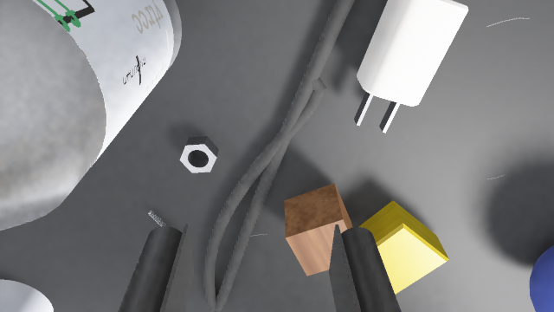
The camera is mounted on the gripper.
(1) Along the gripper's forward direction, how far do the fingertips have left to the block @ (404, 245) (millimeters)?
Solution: 55 mm.
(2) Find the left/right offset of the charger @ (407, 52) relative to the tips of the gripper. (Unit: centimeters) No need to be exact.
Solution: 6 cm to the right.
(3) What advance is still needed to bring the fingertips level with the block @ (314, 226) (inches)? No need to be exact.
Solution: 2 in.
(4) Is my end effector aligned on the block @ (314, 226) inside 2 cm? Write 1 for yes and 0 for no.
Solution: 0
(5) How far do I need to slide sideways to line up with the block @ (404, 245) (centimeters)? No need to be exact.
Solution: 7 cm to the right.
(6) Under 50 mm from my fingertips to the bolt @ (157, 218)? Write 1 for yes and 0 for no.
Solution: 0
